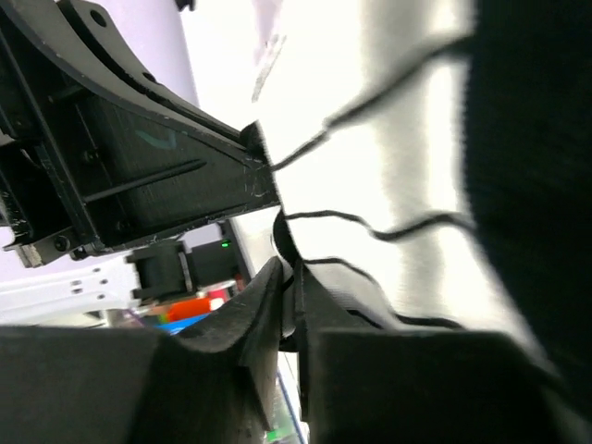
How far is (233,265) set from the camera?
0.52 m

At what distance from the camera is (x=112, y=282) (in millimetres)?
451

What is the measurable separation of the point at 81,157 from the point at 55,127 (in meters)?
0.01

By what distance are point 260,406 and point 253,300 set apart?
0.03 metres

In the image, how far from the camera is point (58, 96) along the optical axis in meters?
0.13

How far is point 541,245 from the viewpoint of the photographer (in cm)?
5.2

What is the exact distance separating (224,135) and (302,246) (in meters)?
0.06

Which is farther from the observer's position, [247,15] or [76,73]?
[247,15]

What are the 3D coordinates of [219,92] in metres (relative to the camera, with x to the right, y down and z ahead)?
(-0.076, -0.115, 0.328)

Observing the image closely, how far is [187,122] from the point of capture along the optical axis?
13.7 centimetres

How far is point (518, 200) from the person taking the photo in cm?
5.3

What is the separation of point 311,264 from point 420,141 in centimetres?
6.9

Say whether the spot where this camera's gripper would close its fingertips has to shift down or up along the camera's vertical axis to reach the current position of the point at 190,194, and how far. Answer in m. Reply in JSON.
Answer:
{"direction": "up", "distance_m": 0.029}

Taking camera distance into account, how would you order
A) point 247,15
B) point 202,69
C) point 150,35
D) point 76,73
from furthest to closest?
point 150,35
point 202,69
point 247,15
point 76,73

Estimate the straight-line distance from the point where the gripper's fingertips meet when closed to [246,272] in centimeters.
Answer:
35.8

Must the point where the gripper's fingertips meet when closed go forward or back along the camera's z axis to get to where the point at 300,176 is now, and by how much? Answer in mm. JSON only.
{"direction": "back", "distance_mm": 38}

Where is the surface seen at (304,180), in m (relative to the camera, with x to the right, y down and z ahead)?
(0.000, -0.012, 0.109)

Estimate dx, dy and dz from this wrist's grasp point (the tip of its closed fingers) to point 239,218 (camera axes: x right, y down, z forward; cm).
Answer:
(-7.2, -2.0, 29.1)

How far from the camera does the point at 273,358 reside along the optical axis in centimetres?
11.3

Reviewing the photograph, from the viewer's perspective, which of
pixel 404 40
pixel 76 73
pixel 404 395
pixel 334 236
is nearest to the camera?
pixel 404 395

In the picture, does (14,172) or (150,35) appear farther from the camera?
(150,35)

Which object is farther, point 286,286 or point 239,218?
point 239,218

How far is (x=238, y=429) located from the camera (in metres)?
0.07

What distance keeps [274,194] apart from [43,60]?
9.9 centimetres

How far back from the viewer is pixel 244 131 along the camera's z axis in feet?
0.48

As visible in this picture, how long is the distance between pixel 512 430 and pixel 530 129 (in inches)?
1.50

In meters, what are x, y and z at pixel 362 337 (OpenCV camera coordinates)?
(0.005, 0.011, 0.034)
